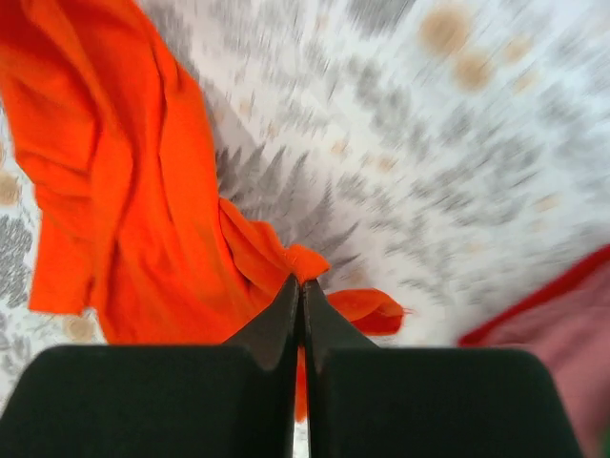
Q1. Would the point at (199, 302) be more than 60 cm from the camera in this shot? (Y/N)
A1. N

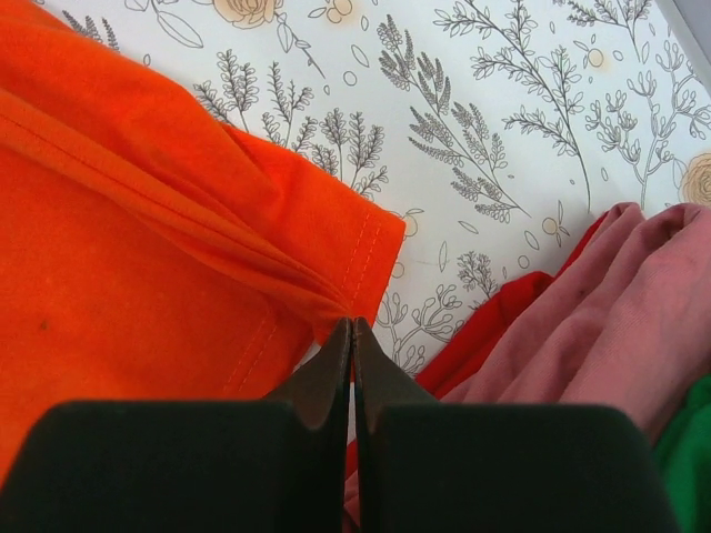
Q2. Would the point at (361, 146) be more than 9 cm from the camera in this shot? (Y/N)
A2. Y

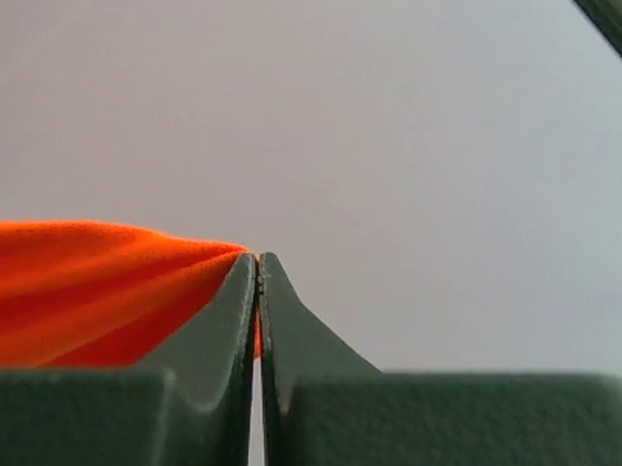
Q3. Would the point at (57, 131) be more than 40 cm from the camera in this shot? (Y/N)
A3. Y

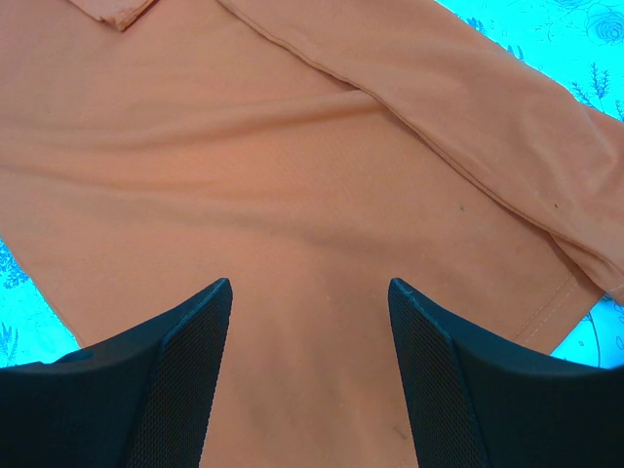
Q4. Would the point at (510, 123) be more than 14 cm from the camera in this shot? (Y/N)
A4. Y

